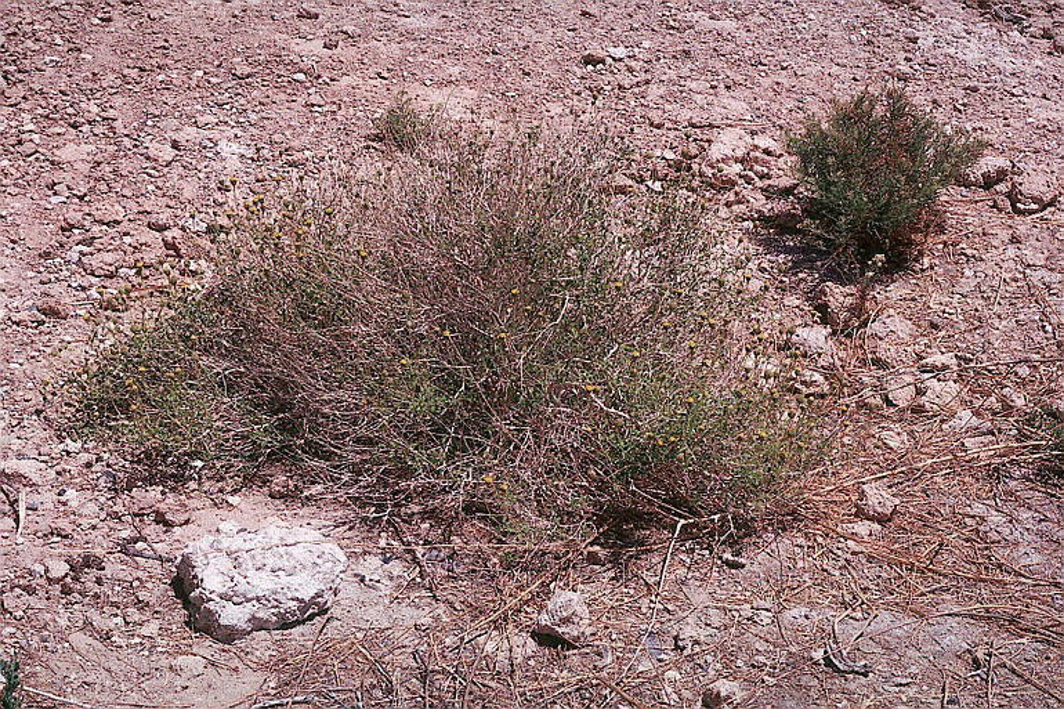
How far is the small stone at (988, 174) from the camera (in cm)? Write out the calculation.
Opposite edges: (962, 185), (1011, 160)
Actual span ≈ 25.9 cm
Span in pixels = √((1011 − 962)² + (185 − 160)²) = 55 px
Focal length ≈ 1030 px
Distance = focal length × actual span / span in pixels = 1030 × 25.9 / 55 = 485.0 cm
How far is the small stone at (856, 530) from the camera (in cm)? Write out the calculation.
Opposite edges: (838, 526), (881, 532)
Actual span ≈ 14.1 cm
Span in pixels = √((881 − 838)² + (532 − 526)²) = 43 px
Distance = focal length × actual span / span in pixels = 1030 × 14.1 / 43 = 337.7 cm
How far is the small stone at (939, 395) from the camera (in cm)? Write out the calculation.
Opposite edges: (917, 400), (960, 400)
Actual span ≈ 15.9 cm
Span in pixels = 960 − 917 = 43 px
Distance = focal length × actual span / span in pixels = 1030 × 15.9 / 43 = 380.9 cm
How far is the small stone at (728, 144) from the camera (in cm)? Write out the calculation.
Opposite edges: (707, 148), (751, 148)
Actual span ≈ 21.0 cm
Span in pixels = 751 − 707 = 44 px
Distance = focal length × actual span / span in pixels = 1030 × 21.0 / 44 = 491.6 cm
